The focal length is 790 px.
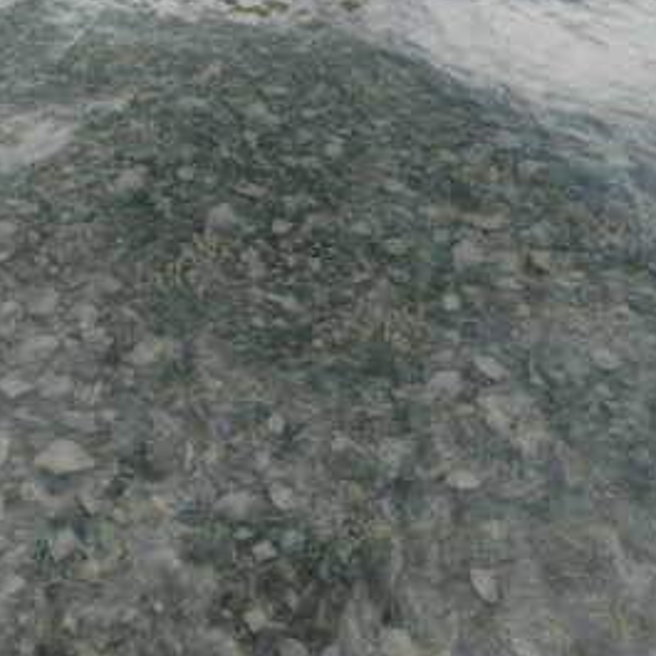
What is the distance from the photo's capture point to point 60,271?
4.83 metres

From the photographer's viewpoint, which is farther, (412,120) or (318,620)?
(412,120)

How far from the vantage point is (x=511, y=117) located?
6082mm

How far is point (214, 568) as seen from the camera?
12.4 ft

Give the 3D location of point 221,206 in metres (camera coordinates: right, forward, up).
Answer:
(-0.74, 5.27, 0.84)

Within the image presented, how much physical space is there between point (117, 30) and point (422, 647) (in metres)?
5.41

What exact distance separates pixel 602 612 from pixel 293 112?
12.7 ft

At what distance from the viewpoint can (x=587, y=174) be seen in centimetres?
571

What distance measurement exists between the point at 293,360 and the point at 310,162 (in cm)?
172

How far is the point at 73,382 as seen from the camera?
4.31 m

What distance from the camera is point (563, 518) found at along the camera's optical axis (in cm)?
411

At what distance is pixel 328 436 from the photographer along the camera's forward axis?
14.0 ft

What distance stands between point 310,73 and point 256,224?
1882mm

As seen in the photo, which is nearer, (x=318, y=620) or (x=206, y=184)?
(x=318, y=620)

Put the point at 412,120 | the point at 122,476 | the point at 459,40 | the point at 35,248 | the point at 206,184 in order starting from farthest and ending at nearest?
1. the point at 459,40
2. the point at 412,120
3. the point at 206,184
4. the point at 35,248
5. the point at 122,476

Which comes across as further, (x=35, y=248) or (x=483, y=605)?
(x=35, y=248)

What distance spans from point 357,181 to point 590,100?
206cm

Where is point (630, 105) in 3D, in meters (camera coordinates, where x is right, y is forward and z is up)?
(2.21, 6.25, 1.72)

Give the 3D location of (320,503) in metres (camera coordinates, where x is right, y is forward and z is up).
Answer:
(-0.07, 4.02, -0.82)

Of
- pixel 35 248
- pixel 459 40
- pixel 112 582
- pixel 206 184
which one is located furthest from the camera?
pixel 459 40

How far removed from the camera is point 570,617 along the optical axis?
382 cm

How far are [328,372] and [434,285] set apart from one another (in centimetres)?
93

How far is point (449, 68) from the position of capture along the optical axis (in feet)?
21.4
